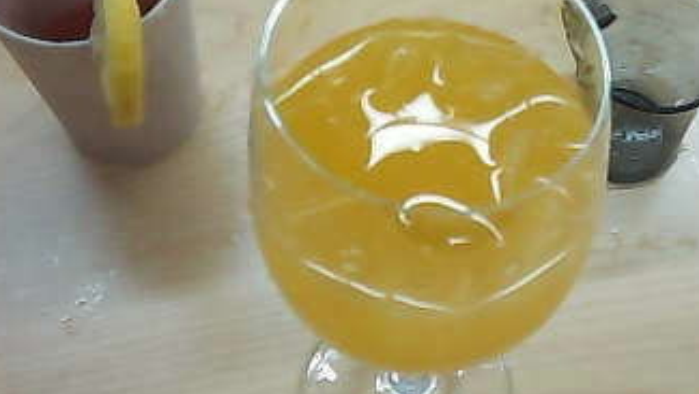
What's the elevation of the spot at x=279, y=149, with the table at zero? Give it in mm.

181 millimeters

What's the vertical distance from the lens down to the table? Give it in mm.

341 millimeters

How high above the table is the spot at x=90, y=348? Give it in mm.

0 millimeters

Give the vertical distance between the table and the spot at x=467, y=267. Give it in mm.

169 millimeters

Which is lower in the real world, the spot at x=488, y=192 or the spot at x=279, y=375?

the spot at x=279, y=375

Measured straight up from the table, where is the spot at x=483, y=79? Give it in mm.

173 millimeters

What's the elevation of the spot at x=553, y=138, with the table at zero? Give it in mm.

170 millimeters

